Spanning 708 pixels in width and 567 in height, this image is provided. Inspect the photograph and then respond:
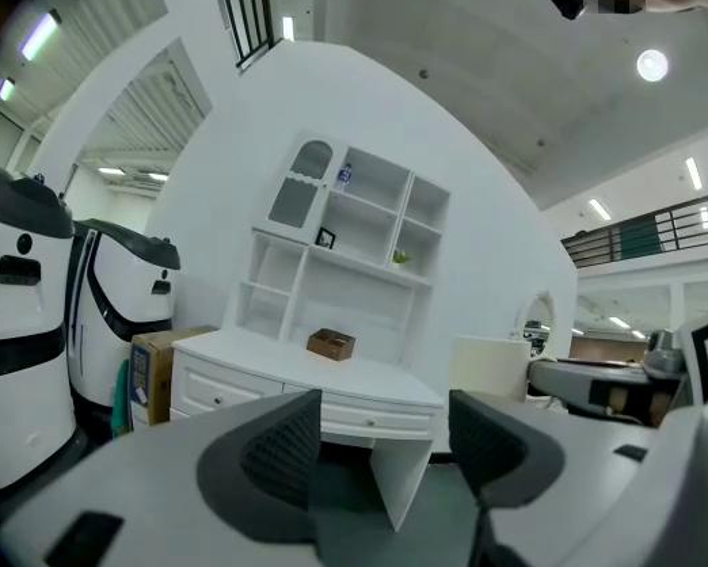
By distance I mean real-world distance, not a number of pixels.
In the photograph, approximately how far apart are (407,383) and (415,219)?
1.038 meters

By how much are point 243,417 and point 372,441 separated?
1.543 metres

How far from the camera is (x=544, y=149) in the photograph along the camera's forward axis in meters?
3.208

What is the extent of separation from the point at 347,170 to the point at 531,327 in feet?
6.607

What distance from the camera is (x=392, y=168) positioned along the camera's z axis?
1141 mm

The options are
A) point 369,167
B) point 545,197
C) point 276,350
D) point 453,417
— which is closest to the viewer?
point 453,417

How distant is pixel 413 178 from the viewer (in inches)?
43.85

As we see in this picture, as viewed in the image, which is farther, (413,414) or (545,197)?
(545,197)

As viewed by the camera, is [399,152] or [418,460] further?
[399,152]

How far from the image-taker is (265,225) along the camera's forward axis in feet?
3.147

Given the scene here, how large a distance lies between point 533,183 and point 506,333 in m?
5.525

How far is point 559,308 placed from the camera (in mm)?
1434

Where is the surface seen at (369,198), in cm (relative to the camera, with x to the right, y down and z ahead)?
(9.2, -55.5, 128.7)

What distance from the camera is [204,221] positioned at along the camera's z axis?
4.109ft

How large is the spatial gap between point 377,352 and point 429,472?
1036 mm

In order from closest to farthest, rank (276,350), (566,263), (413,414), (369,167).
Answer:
(413,414) → (276,350) → (369,167) → (566,263)

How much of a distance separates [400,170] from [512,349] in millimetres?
1243

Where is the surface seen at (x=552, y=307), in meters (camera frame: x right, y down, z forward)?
(1.845, 0.205, 1.381)

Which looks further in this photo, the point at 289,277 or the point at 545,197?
the point at 545,197

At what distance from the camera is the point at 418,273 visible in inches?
50.37

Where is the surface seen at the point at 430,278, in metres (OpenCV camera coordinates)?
(0.429, -0.030, 1.098)

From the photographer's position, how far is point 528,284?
4.648 feet

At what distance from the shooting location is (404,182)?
116.5cm
